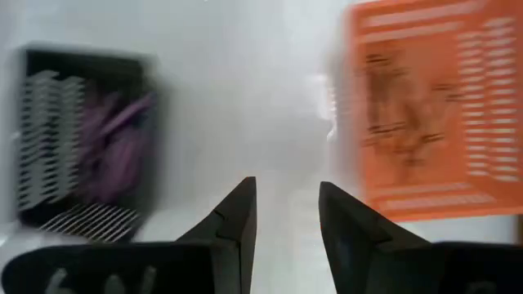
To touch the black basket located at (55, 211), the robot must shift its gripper 205mm to the left, 86mm down and 111mm forward.
